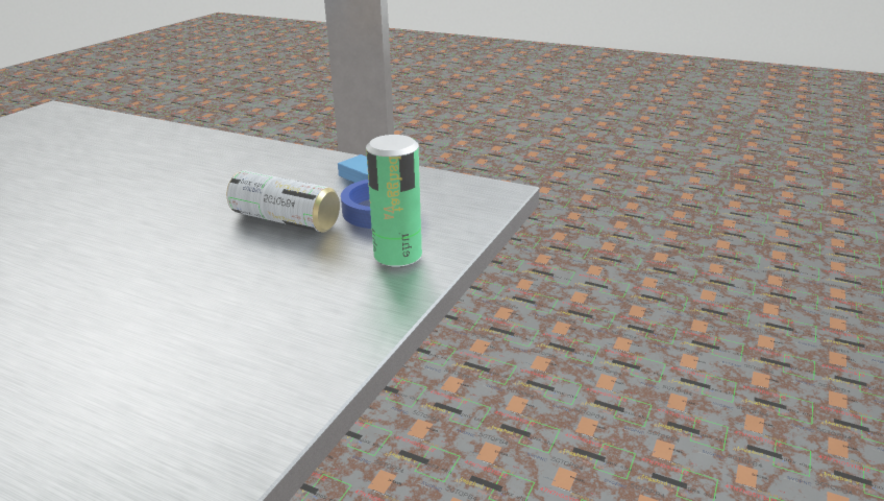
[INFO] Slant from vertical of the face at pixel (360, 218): 0 degrees
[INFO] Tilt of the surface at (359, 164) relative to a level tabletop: 1 degree
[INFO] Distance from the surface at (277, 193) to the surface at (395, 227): 175 millimeters
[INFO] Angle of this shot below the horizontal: 29 degrees
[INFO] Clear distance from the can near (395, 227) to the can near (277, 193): 77 millimeters
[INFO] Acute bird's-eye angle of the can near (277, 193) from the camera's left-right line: 26 degrees
